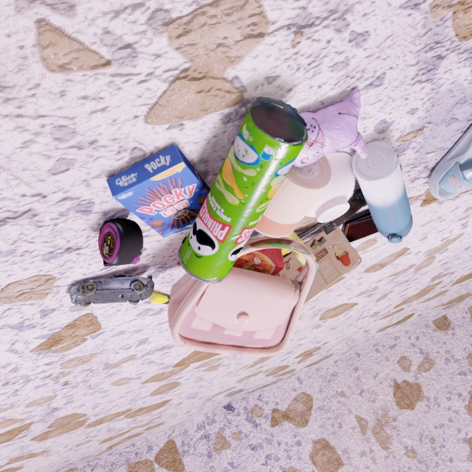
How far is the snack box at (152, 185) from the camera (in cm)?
70.3
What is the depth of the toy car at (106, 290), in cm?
88.2
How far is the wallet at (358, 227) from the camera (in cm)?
114.7
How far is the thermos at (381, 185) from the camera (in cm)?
91.3
